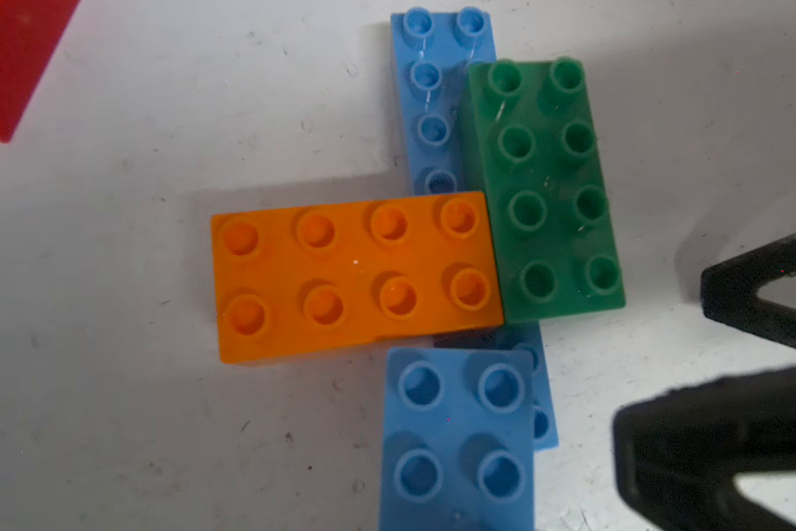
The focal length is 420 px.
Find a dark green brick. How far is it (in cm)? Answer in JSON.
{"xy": [531, 159], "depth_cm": 10.5}
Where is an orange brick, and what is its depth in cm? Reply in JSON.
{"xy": [353, 273], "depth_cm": 9.5}
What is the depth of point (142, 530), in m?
0.116
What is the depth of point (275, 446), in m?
0.123
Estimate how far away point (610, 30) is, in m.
0.160
